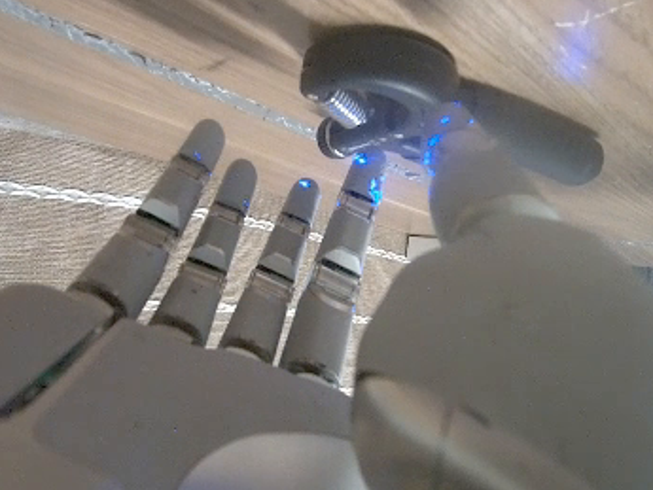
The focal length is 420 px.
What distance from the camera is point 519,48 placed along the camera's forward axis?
158 mm

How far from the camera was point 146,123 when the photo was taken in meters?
0.327

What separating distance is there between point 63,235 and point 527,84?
0.418m

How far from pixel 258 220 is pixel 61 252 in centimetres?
23.5

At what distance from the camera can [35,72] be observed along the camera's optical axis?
0.808 ft

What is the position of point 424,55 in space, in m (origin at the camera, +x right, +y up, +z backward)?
(0.034, 0.062, -0.156)

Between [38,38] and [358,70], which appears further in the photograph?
[38,38]

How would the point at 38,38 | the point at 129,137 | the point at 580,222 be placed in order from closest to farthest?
the point at 38,38, the point at 129,137, the point at 580,222

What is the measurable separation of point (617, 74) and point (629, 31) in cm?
2.8

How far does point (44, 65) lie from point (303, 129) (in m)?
0.161

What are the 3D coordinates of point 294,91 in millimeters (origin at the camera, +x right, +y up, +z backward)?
(-18, 75, -222)

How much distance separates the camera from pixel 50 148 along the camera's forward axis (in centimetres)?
39.2

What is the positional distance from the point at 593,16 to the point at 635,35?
1.8cm

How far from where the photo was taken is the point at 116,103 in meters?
0.284

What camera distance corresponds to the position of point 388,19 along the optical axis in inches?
5.94

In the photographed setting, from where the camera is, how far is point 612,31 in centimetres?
14.4

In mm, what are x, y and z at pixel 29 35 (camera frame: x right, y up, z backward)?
(-152, 99, -198)

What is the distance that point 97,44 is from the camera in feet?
0.653

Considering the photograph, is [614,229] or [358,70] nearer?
[358,70]

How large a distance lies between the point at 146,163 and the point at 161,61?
27.5cm

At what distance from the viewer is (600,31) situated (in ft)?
0.474

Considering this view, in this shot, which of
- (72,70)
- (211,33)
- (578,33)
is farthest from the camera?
(72,70)

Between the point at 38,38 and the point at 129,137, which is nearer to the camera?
the point at 38,38
